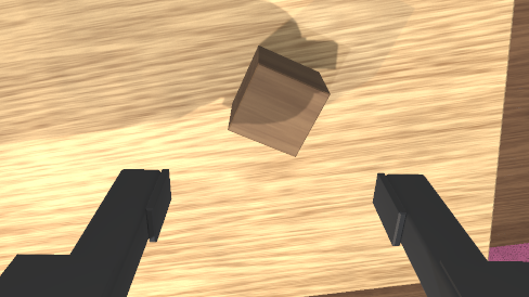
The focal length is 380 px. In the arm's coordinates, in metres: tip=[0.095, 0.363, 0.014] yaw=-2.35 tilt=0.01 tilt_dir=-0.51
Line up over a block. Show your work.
Block: at (278, 102)
Where the gripper would land: (266, 83)
Gap right in the image ≈ 0.008 m
Gap up in the image ≈ -0.012 m
Image right, in the arm's axes = (cos(yaw), sin(yaw)) = (cos(-2.35), sin(-2.35)) = (-0.703, -0.711)
Image up, in the arm's axes = (-sin(yaw), cos(yaw)) = (0.711, -0.703)
Move = gap right · image right + gap up · image up = 0.008 · (-0.703, -0.711) + (-0.012) · (0.711, -0.703) = (-0.014, 0.003) m
Target = tip + move = (0.095, 0.363) + (-0.014, 0.003) = (0.081, 0.366) m
Length of the move = √((-0.014)² + 0.003²) = 0.014 m
Lined up before the move (within 0.02 m)? 0.014 < 0.02, so yes
